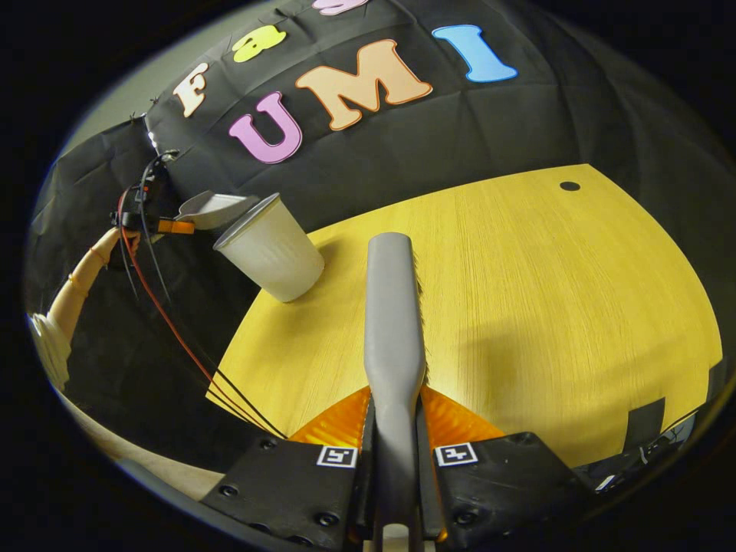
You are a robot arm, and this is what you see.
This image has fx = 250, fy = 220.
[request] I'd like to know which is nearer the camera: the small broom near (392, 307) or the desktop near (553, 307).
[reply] The small broom.
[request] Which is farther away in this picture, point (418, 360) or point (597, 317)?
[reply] Point (597, 317).
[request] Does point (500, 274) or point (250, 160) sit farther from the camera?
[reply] Point (250, 160).
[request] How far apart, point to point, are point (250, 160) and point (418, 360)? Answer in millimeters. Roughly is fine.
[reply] About 1002 mm.
